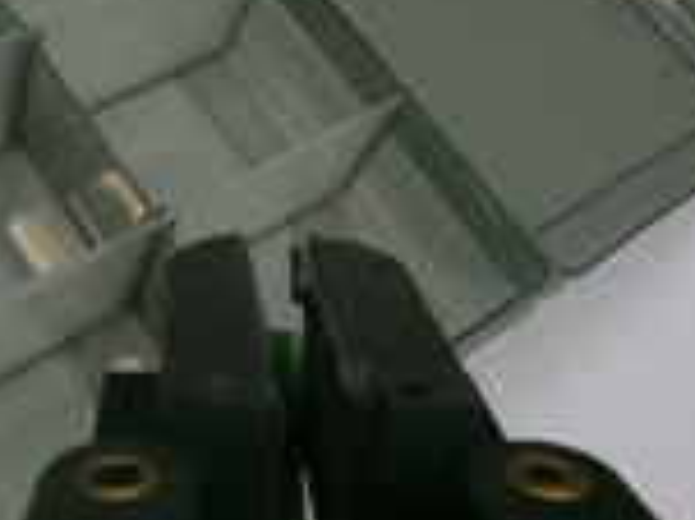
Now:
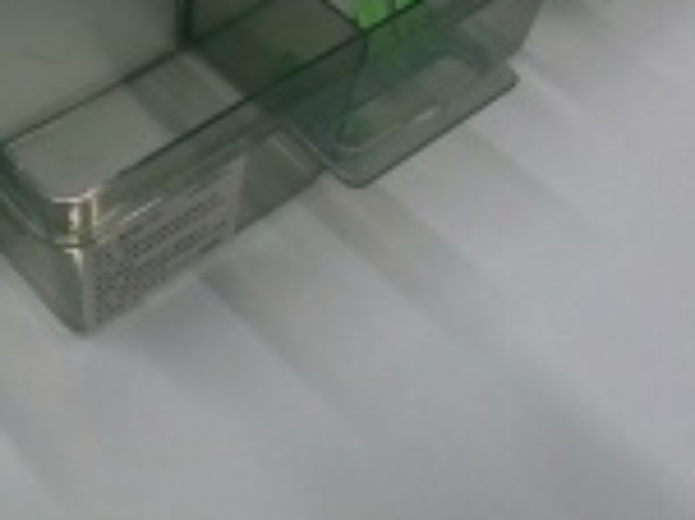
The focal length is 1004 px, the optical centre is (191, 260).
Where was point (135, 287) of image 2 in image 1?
out of view
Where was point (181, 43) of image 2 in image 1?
[124, 311]
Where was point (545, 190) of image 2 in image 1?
hidden
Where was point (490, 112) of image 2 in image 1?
hidden
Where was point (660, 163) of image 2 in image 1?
hidden
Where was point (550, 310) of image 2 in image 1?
out of view
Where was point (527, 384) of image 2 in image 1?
out of view
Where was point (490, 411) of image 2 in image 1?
out of view
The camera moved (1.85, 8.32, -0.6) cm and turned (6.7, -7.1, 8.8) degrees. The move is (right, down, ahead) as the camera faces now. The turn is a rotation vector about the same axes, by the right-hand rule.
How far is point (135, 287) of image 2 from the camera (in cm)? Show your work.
Match in image 1: out of view, so can't triangulate
Depth ≈ 18.0 cm
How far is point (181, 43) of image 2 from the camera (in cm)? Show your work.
Match in image 1: (124, 311)
Lens distortion: small
With the camera's turn undone = (124, 311) rotated by (-6.7, 7.1, -8.8) degrees = (266, 430)
Parallax in y = 430 − 43 = 387 px
Pixels from centre = 430 − 260 = 170 px
Depth = (focal length × move down − pixels from centre × move ahead) / parallax = (1004 × 8.32 − 170 × (-0.6)) / 387 = (8353.28 − (-102)) / 387 = 8455.28 / 387 = 21.8 cm
